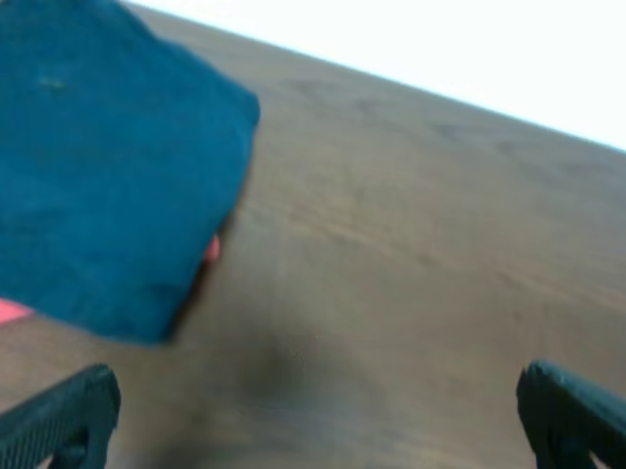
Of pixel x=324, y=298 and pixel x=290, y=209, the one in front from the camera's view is pixel x=324, y=298.
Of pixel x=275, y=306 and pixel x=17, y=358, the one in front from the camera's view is pixel x=17, y=358.
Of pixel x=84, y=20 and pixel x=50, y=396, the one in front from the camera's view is pixel x=50, y=396.
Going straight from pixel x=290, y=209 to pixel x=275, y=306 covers 11.0 centimetres.
